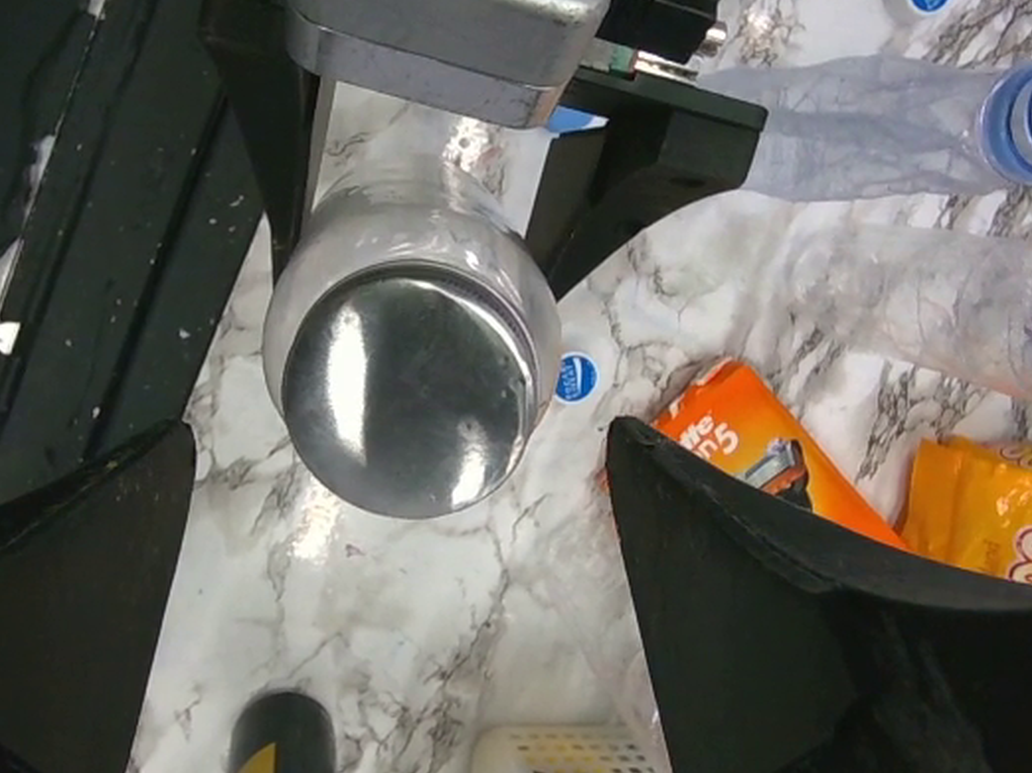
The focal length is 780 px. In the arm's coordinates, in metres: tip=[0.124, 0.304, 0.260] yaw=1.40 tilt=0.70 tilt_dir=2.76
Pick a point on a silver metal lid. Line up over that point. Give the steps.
Silver metal lid: at (408, 378)
Where the gripper would land: (390, 422)
Gap right in the picture: about 0.005 m
Gap up in the picture: about 0.009 m
Picture right, in the arm's axes = (cos(yaw), sin(yaw)) = (cos(1.40), sin(1.40)) = (0.170, 0.985)
Picture up, in the arm's axes = (-sin(yaw), cos(yaw)) = (-0.985, 0.170)
Move = gap right * picture right + gap up * picture up = 0.005 * (0.170, 0.985) + 0.009 * (-0.985, 0.170) = (-0.008, 0.006) m
Goal = tip + move = (0.124, 0.304) + (-0.008, 0.006) = (0.116, 0.310) m
Length of the move = sqrt((-0.008)^2 + 0.006^2) = 0.010 m
Lined up to begin with (within 0.02 m)? 0.010 < 0.02, so yes
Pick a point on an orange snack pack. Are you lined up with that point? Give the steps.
Orange snack pack: at (728, 418)
Where the gripper would land: (390, 422)
Gap right in the picture: about 0.208 m
Gap up in the picture: about -0.078 m
Picture right, in the arm's axes = (cos(yaw), sin(yaw)) = (cos(1.40), sin(1.40)) = (0.170, 0.985)
Picture up, in the arm's axes = (-sin(yaw), cos(yaw)) = (-0.985, 0.170)
Move = gap right * picture right + gap up * picture up = 0.208 * (0.170, 0.985) + (-0.078) * (-0.985, 0.170) = (0.112, 0.192) m
Goal = tip + move = (0.124, 0.304) + (0.112, 0.192) = (0.236, 0.496) m
Length of the move = sqrt(0.112^2 + 0.192^2) = 0.222 m
Lined up (within 0.02 m)? 0.222 >= 0.02, so no
